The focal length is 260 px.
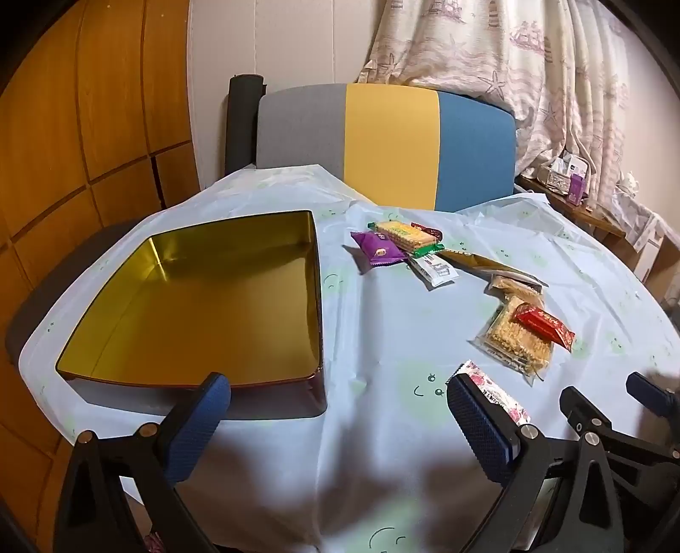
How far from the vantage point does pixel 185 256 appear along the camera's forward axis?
37.1 cm

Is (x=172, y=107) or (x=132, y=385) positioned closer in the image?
(x=132, y=385)

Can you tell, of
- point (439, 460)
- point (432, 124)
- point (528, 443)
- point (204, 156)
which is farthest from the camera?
point (204, 156)

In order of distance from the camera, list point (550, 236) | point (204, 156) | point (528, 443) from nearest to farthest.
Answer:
1. point (528, 443)
2. point (550, 236)
3. point (204, 156)

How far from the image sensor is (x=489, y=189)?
89.9 cm

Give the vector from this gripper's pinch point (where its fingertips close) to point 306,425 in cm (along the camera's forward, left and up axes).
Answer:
(4.9, 2.3, -6.1)

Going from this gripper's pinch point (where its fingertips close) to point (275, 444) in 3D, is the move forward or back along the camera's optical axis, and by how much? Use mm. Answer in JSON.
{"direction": "forward", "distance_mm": 36}

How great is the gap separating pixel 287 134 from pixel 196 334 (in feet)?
3.122

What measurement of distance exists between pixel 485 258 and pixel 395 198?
738 mm

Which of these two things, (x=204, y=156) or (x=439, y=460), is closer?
(x=439, y=460)

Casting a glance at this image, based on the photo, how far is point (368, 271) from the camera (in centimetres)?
33.1

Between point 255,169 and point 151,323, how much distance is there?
32.47 inches

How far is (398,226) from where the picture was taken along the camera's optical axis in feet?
1.263

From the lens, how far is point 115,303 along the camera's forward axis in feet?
0.828

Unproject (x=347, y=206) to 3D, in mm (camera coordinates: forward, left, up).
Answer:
(484, -21, 175)

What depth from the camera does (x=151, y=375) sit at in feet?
0.677

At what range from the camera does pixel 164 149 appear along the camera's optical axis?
90.0 centimetres

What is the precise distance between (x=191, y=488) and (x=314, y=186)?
65.0 cm

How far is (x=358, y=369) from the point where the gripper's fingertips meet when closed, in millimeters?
97

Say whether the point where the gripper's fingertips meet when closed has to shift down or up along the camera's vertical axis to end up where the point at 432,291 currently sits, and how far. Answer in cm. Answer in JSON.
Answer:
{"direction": "up", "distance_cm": 4.1}

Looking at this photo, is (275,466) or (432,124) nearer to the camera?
(275,466)

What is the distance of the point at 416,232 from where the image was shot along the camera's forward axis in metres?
0.368

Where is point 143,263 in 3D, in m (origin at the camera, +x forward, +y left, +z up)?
(0.321, 0.298, 0.052)

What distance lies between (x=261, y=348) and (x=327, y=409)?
8.8cm

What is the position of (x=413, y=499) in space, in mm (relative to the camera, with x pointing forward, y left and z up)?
(132, -51, -136)

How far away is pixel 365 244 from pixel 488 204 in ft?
2.767

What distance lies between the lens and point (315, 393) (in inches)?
6.43
